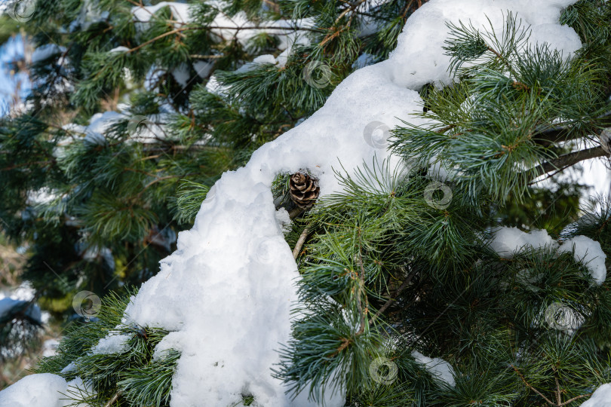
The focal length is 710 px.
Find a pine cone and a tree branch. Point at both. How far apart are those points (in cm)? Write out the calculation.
Pine cone: at (303, 190), depth ~ 111.1 cm
Tree branch: at (566, 161), depth ~ 131.0 cm
Difference in the image plane ~ 48.6 cm
Depth difference = 131.0 - 111.1 = 19.9 cm
Total distance = sqrt(difference in the image plane**2 + depth difference**2) = sqrt(48.6**2 + 19.9**2) = 52.5 cm
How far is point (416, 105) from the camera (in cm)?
114.4
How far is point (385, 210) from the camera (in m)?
1.070
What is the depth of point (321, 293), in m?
0.943
